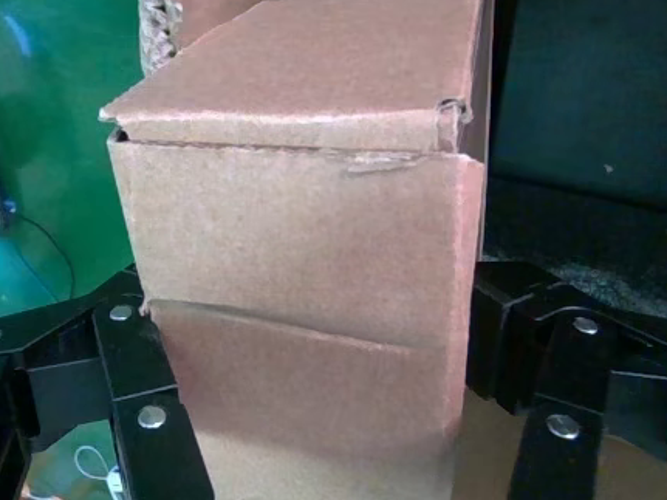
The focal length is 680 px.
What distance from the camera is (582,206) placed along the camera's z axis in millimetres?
436

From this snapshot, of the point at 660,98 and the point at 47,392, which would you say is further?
the point at 660,98

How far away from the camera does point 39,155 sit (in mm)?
1756

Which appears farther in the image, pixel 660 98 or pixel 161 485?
pixel 660 98

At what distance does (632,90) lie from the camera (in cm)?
38.5

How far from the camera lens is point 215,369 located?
126mm

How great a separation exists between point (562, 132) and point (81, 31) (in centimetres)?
133.5

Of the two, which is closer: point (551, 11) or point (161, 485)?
point (161, 485)

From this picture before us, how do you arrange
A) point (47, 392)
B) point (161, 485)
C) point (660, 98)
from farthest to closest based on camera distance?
point (660, 98), point (47, 392), point (161, 485)

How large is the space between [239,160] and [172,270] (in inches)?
1.03

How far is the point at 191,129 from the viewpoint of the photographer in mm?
104

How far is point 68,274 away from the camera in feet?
6.440

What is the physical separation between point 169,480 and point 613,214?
0.393 meters

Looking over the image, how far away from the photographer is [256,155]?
103mm

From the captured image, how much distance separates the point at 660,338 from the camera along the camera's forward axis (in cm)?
12.2

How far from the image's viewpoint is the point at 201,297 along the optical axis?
11.9 centimetres

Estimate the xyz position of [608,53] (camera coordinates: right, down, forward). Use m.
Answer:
(0.152, -0.110, 0.379)

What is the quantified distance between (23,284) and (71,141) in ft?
2.112

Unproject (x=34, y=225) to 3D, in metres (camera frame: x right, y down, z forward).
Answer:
(-0.879, -0.072, 1.914)

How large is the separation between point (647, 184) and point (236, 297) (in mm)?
361

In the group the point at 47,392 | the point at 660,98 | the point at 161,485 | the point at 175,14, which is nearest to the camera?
the point at 161,485

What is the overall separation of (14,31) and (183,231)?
1718mm

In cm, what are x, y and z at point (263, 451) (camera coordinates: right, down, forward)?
(-1.4, 4.0, 13.5)
